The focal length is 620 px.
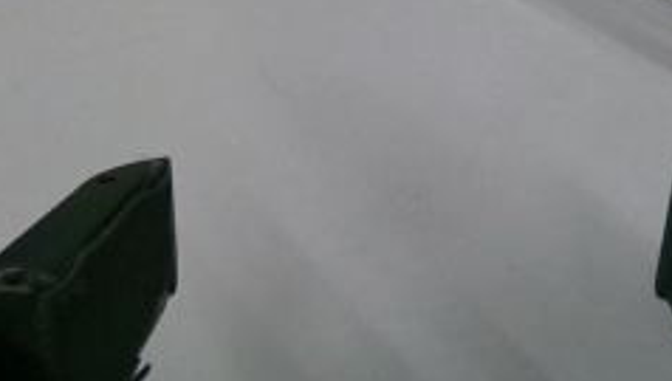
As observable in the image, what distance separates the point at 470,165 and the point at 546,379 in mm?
54

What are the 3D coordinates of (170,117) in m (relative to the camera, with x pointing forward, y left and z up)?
(0.170, 0.045, 0.021)

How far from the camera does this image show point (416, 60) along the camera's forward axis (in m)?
0.176

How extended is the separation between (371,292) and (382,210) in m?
0.021

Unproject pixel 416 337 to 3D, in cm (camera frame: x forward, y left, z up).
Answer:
(13.0, -1.7, -3.0)

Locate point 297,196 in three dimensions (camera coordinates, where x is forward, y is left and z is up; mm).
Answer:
(152, 9, -1)

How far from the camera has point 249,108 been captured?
170 mm

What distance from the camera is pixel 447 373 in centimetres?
12.5

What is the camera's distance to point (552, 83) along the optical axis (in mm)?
167

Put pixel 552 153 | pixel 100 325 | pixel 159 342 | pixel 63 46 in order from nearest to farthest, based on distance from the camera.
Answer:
pixel 100 325 → pixel 159 342 → pixel 552 153 → pixel 63 46

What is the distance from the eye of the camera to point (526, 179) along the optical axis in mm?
150

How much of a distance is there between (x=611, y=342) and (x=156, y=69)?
0.459 ft

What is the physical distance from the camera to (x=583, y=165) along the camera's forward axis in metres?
0.151

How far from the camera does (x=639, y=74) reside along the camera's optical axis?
16.7 cm

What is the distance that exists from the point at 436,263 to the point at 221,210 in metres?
0.053

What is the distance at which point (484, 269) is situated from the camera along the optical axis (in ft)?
0.450

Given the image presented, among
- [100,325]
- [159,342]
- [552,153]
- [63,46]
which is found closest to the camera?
[100,325]

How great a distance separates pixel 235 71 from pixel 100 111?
3.9 centimetres

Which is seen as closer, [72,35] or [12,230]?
[12,230]

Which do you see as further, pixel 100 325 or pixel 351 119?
pixel 351 119

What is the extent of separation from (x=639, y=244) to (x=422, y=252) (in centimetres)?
4.9

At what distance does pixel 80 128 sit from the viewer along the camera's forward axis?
17.0 cm

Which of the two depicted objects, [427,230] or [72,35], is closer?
[427,230]
